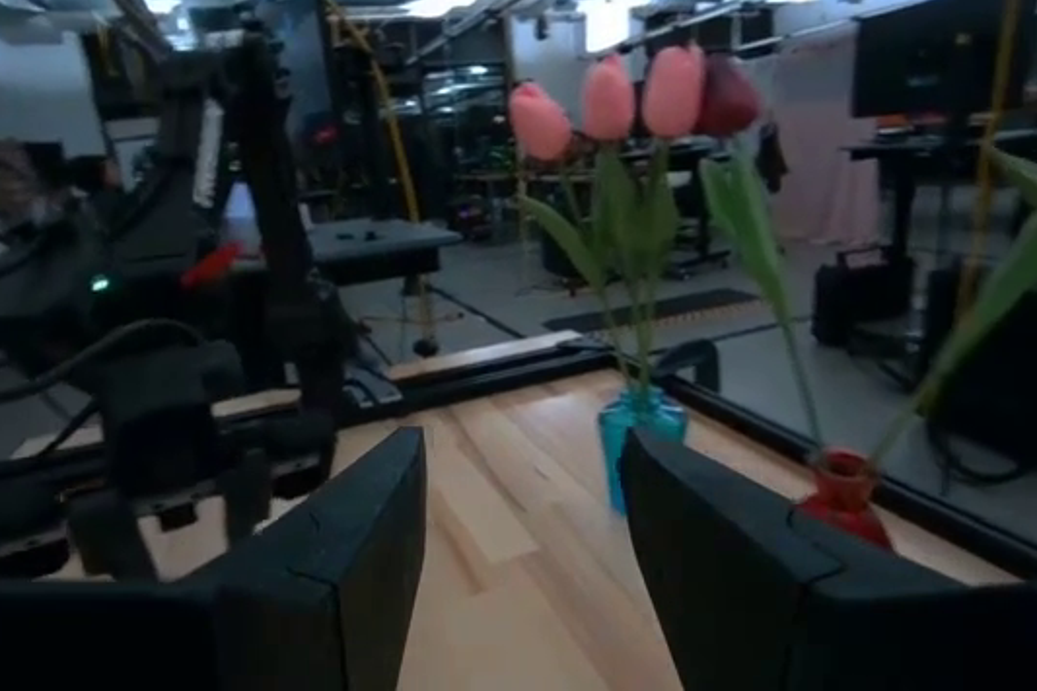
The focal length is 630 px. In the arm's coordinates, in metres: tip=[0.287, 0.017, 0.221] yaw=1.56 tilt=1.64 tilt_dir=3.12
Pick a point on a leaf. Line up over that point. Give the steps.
Leaf: at (567, 236)
Going straight down, the gripper lands: below the picture
Gap right in the picture ~ 0.053 m
Gap up in the picture ~ 0.330 m
Picture right, in the arm's axes = (cos(yaw), sin(yaw)) = (cos(1.56), sin(1.56)) = (0.011, 1.000)
Picture up, in the arm's axes = (-sin(yaw), cos(yaw)) = (-1.000, 0.011)
Move = gap right * picture right + gap up * picture up = 0.053 * (0.011, 1.000) + 0.330 * (-1.000, 0.011) = (-0.329, 0.057) m
Goal = tip + move = (0.287, 0.017) + (-0.329, 0.057) = (-0.042, 0.074) m
Distance to move = sqrt((-0.329)**2 + 0.057**2) = 0.334 m
Lined up to begin with (within 0.02 m)? 0.334 >= 0.02, so no
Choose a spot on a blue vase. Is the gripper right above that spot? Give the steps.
Blue vase: at (644, 411)
Going straight down, the gripper lands: below the picture
Gap right in the picture ~ 0.106 m
Gap up in the picture ~ 0.354 m
Picture right, in the arm's axes = (cos(yaw), sin(yaw)) = (cos(1.56), sin(1.56)) = (0.011, 1.000)
Picture up, in the arm's axes = (-sin(yaw), cos(yaw)) = (-1.000, 0.011)
Move = gap right * picture right + gap up * picture up = 0.106 * (0.011, 1.000) + 0.354 * (-1.000, 0.011) = (-0.353, 0.110) m
Goal = tip + move = (0.287, 0.017) + (-0.353, 0.110) = (-0.066, 0.127) m
Distance to move = sqrt((-0.353)**2 + 0.110**2) = 0.370 m
Lined up (within 0.02 m)? 0.370 >= 0.02, so no
